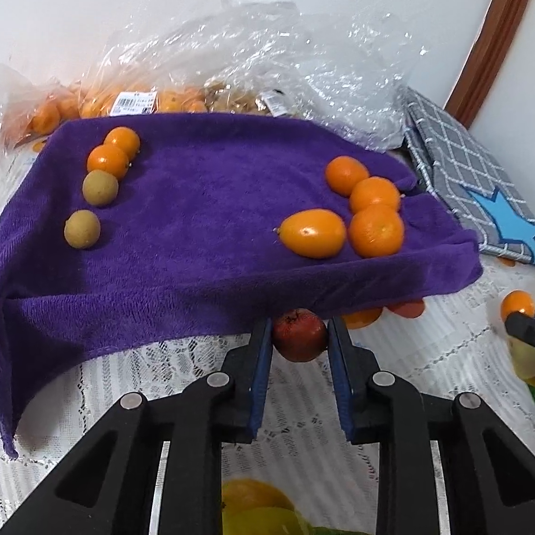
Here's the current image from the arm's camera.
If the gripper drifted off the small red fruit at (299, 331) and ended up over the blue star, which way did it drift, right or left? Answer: right
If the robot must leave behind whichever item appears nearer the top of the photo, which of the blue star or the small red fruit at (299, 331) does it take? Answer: the small red fruit
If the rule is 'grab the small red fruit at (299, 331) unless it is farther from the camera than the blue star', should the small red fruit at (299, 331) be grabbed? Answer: yes
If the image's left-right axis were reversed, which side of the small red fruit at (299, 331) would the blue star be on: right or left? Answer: left
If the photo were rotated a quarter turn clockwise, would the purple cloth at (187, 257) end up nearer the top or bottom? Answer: top
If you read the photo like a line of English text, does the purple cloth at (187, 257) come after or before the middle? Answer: before
